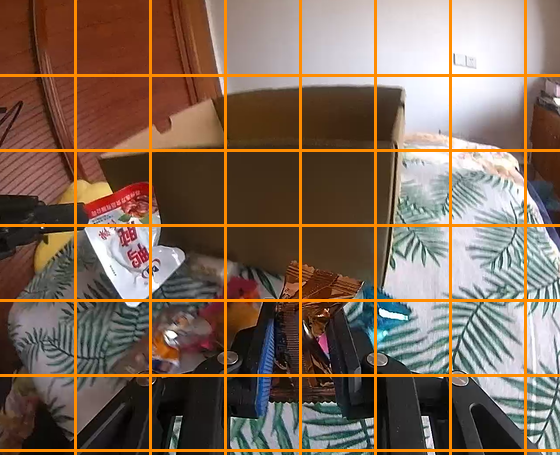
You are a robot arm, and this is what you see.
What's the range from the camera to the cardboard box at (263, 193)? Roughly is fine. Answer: Around 7 in
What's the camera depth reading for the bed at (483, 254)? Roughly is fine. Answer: Around 8 in
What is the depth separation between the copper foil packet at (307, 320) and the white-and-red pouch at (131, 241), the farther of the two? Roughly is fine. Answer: Around 4 in
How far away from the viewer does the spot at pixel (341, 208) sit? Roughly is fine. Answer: Around 7 in
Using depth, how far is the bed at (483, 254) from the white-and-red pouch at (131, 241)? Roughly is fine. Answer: Around 13 in
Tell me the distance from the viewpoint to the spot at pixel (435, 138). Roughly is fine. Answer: Around 43 in
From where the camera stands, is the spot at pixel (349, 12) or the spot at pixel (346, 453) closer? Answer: The spot at pixel (346, 453)
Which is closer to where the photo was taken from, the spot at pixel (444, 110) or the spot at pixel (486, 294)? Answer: The spot at pixel (486, 294)
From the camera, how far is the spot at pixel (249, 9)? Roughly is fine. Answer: Around 65 in
